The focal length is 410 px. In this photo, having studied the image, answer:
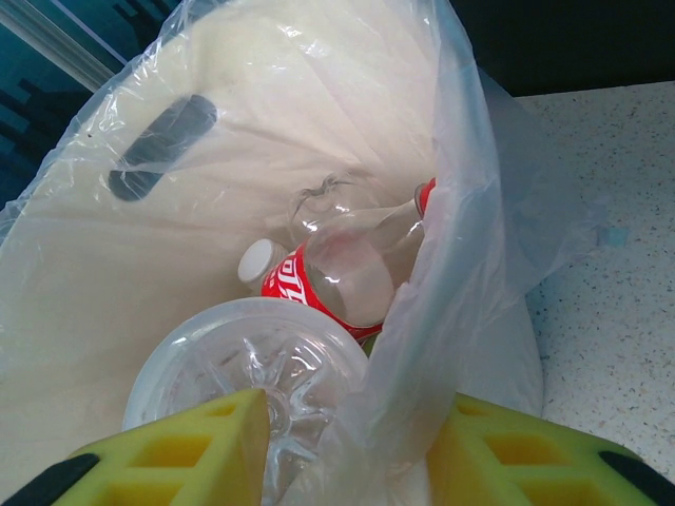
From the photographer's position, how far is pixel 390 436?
0.230 ft

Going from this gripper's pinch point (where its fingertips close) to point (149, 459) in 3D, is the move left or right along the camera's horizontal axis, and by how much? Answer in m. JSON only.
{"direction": "left", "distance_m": 0.033}

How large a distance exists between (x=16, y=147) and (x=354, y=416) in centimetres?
82.4

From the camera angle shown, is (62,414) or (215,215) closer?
(62,414)

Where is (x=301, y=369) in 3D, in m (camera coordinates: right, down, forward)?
(-0.010, 0.031, 0.114)

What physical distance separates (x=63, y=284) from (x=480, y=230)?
9.73 inches

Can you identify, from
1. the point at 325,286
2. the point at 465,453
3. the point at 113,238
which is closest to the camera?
the point at 465,453

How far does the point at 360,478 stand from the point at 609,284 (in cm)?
34.5

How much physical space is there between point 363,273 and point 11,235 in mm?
195

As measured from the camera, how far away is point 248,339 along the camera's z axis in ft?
0.38

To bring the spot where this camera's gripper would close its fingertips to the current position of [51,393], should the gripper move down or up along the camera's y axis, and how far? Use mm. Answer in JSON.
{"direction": "down", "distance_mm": 39}

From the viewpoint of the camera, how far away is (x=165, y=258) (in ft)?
0.93

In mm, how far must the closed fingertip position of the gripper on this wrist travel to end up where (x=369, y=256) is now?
118

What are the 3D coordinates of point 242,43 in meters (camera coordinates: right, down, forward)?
(-0.052, -0.114, 0.219)

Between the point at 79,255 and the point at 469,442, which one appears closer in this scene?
the point at 469,442

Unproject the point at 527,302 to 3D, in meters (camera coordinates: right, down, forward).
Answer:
(0.166, 0.039, 0.362)

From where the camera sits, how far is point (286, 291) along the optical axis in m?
0.21

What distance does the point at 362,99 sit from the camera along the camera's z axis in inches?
8.80

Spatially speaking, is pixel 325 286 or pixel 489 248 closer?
pixel 489 248

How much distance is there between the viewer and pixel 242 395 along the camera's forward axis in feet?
0.28

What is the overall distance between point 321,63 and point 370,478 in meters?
0.20

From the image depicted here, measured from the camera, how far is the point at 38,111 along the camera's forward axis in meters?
0.68

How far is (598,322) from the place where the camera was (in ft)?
1.08

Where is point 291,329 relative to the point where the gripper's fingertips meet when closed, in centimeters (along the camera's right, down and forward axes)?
(-1.5, -1.4, 2.4)

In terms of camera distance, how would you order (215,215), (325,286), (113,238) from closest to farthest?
(325,286) → (113,238) → (215,215)

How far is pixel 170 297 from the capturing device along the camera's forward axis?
11.27 inches

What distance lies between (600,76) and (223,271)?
0.41m
